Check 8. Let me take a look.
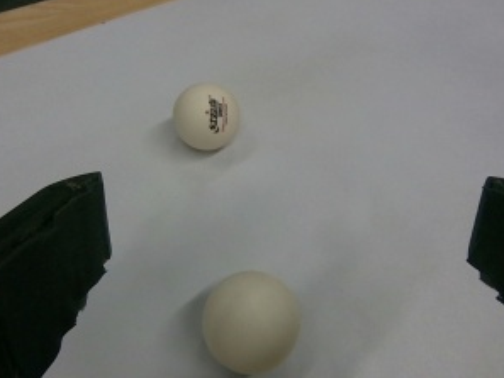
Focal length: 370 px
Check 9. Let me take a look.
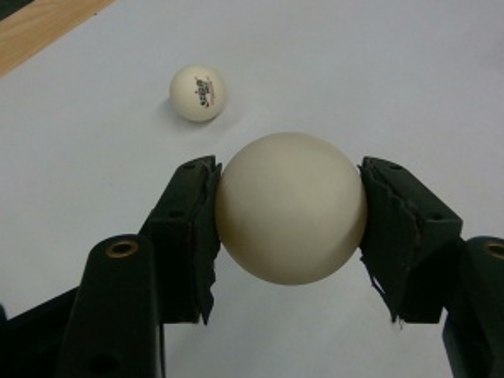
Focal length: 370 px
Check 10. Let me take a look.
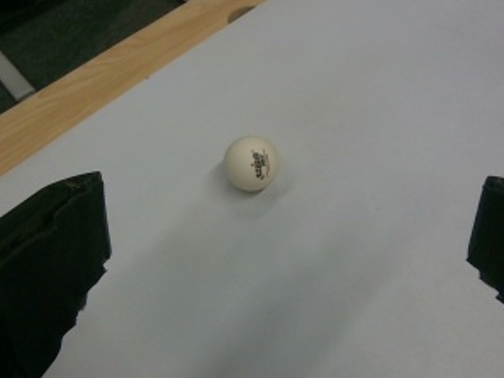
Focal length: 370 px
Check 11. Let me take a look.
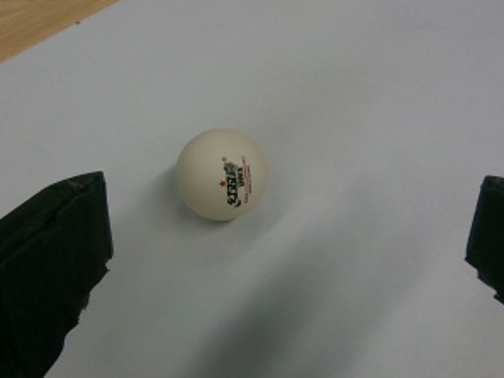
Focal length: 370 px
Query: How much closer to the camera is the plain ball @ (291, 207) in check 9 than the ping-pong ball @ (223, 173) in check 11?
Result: 6.1 cm
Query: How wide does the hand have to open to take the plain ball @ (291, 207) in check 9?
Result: 3.8 cm
